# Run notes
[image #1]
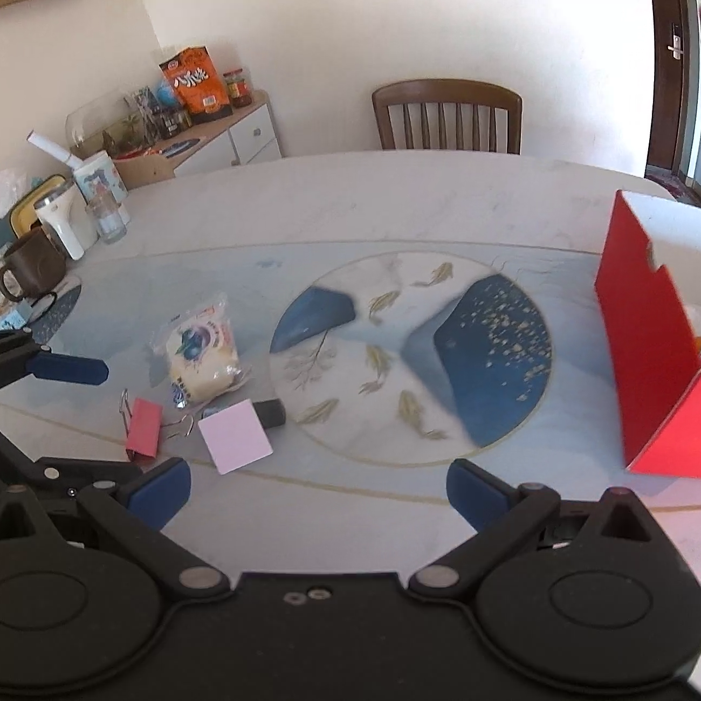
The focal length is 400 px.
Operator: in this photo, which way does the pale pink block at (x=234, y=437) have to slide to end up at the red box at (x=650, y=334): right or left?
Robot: right
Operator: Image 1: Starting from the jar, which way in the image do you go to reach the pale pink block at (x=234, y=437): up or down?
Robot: down
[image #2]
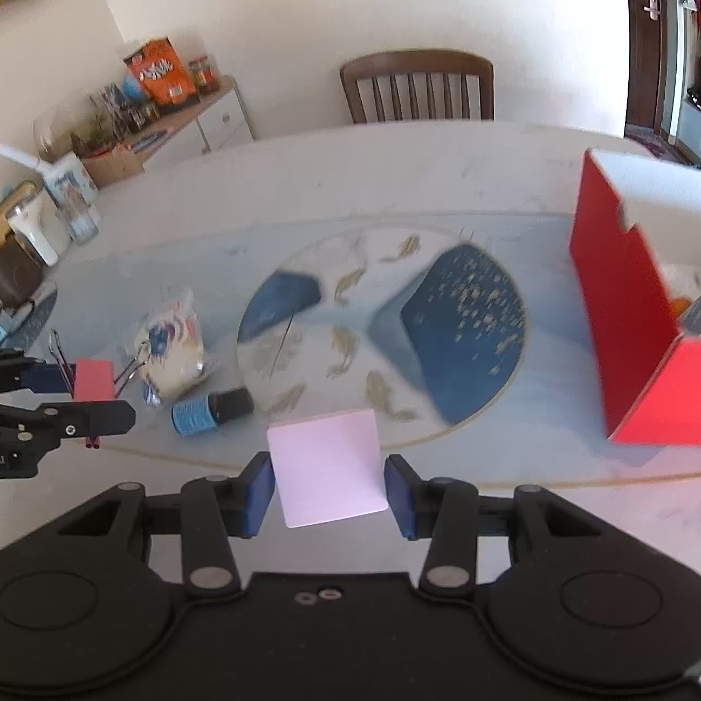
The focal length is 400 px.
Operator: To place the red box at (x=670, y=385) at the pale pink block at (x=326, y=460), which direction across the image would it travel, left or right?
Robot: left
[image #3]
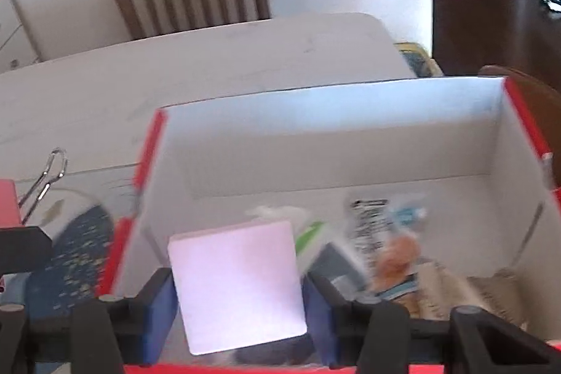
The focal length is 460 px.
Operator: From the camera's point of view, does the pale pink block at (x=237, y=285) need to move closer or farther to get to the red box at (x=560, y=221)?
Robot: farther
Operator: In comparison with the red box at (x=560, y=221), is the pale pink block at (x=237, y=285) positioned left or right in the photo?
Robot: left
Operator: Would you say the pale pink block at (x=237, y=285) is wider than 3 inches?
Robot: no
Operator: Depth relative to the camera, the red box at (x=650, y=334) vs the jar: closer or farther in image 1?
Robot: closer
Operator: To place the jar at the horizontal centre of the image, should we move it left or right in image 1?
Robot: right
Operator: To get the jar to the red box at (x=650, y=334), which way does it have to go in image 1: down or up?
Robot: down
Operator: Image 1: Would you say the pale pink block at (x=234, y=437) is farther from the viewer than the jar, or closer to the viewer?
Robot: closer
